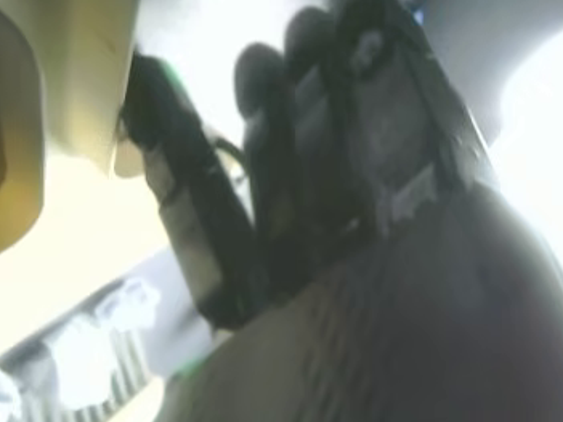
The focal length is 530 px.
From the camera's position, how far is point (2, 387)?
0.224 metres

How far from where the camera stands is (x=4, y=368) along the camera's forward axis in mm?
234

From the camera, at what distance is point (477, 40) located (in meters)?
0.358

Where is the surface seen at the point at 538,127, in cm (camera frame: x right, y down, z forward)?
(17.2, -5.6, 35.5)

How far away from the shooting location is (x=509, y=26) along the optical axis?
339 mm

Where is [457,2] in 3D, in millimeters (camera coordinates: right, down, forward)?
(120, -142, 359)

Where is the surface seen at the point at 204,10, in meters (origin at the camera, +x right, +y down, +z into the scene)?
(-0.027, -0.069, 0.181)

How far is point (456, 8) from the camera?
362mm

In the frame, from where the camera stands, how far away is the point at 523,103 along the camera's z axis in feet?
1.159

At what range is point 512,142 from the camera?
373mm

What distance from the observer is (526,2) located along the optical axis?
12.83 inches

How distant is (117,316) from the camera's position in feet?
0.899
